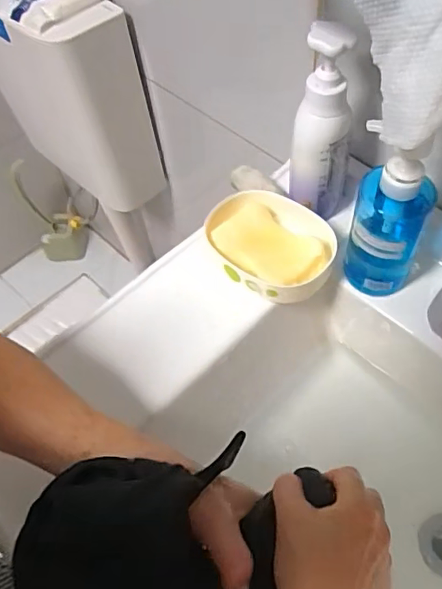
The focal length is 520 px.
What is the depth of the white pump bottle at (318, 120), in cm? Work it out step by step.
Opposite edges: (333, 23), (313, 211)
Actual size ≈ 19.0 cm
Size in pixels = √((333 - 313)² + (211 - 23)²) = 189 px
Depth = focal length × actual size / size in pixels = 520 × 19.0 / 189 = 52.3 cm
